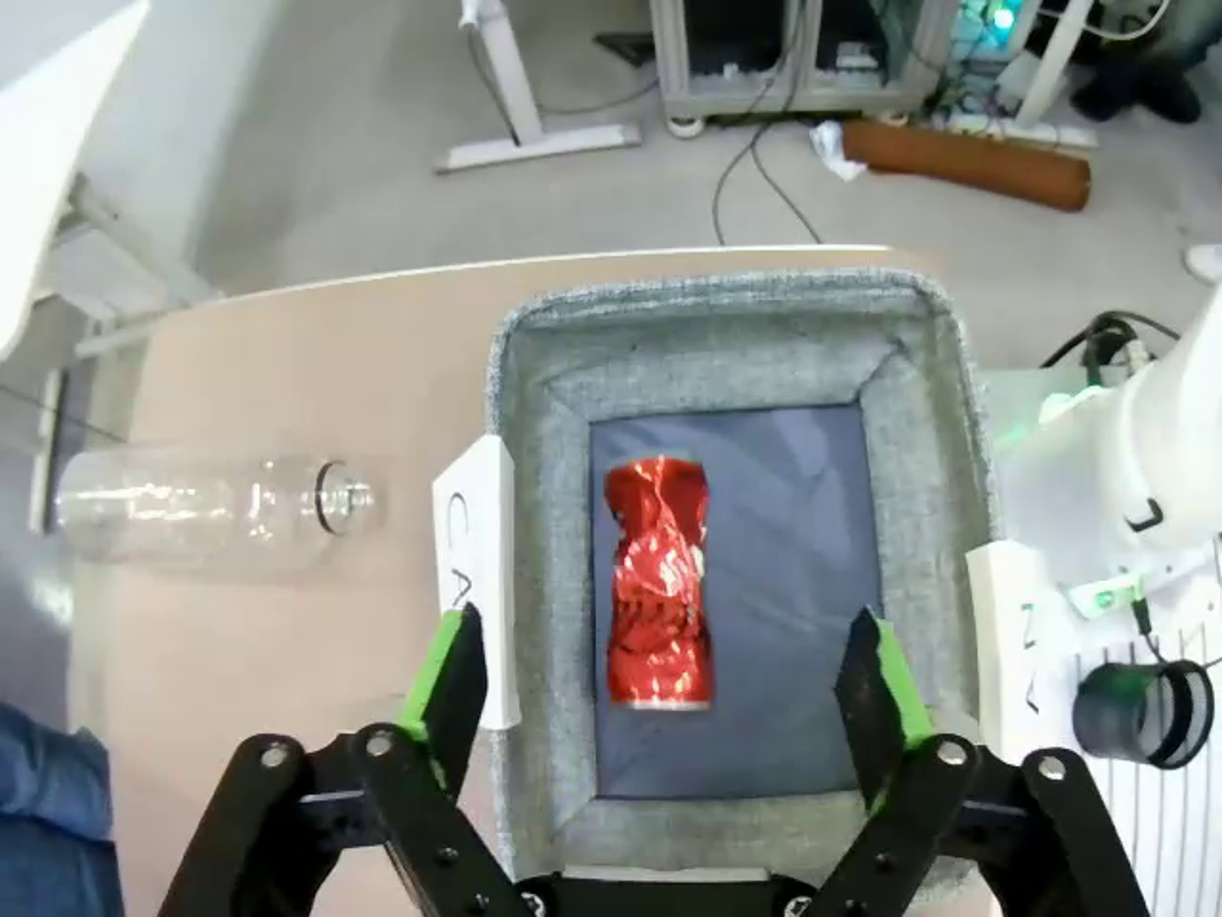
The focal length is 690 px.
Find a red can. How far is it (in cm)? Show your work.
Location: (659, 574)
Endpoints: (658, 457), (660, 702)
Apparent size = √((660 - 658)² + (702 - 457)²) = 245 px
True size ≈ 11.8 cm
Depth = focal length × true size / apparent size = 690 × 11.8 / 245 = 33.2 cm
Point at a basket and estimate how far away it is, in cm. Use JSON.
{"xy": [724, 314], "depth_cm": 33.3}
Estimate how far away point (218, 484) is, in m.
0.37
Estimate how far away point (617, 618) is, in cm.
32.9
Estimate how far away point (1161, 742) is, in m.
0.36
